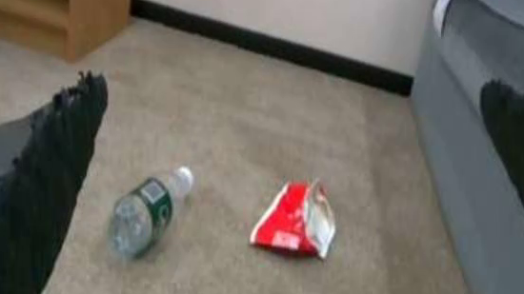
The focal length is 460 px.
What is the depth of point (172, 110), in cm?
95.8
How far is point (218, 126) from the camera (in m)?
0.95
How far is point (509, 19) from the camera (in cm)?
65.4
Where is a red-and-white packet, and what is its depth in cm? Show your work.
Location: (296, 219)
Opposite edges: (265, 212), (335, 223)
Apparent span = sqrt((335 - 265)^2 + (223 - 212)^2) = 71 px
True span ≈ 11.4 cm
Depth = focal length * true span / apparent span = 460 * 11.4 / 71 = 73.9 cm
